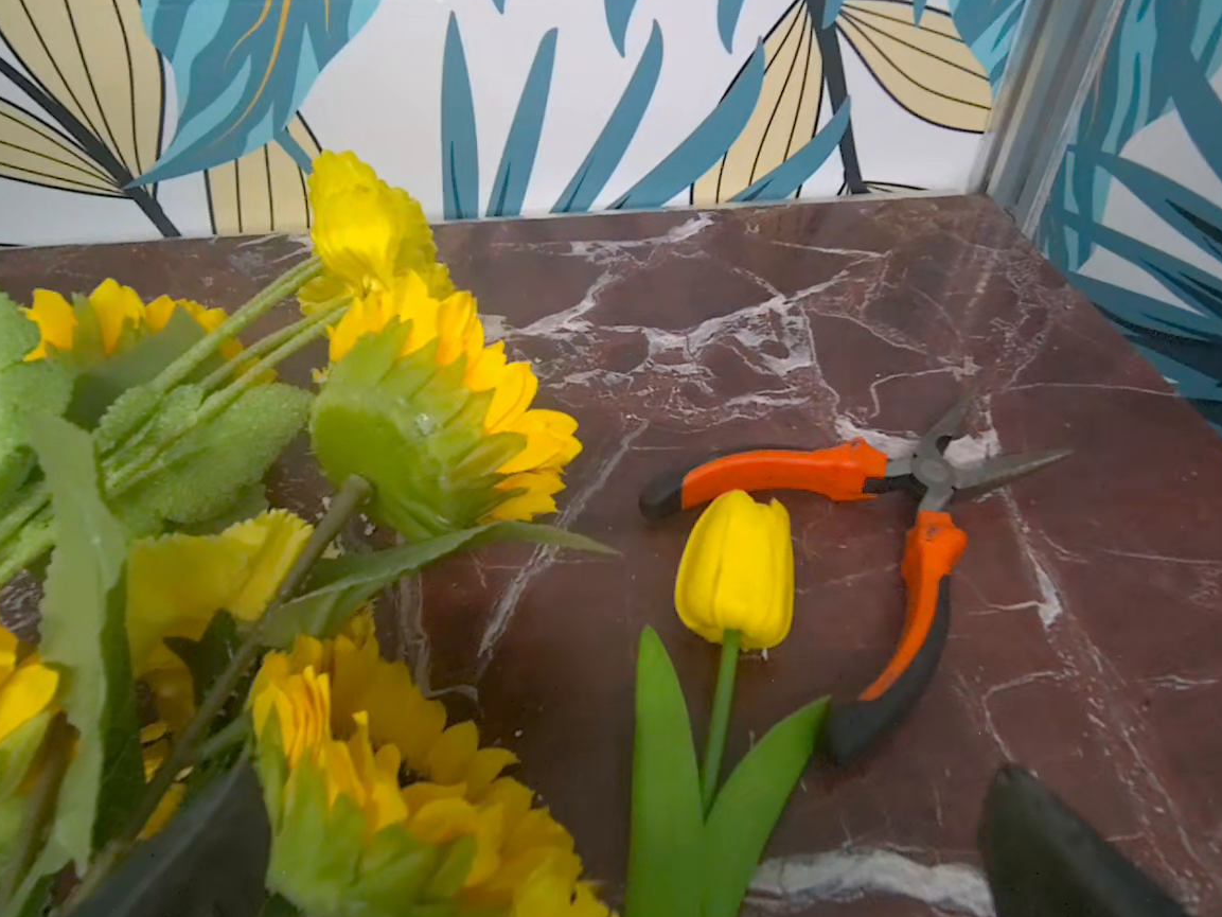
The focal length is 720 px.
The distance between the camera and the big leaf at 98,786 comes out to 141 millimetres.
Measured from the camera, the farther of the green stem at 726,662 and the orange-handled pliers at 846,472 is the orange-handled pliers.
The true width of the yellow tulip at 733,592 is 34 millimetres.
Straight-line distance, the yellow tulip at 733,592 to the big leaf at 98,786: 156 millimetres.
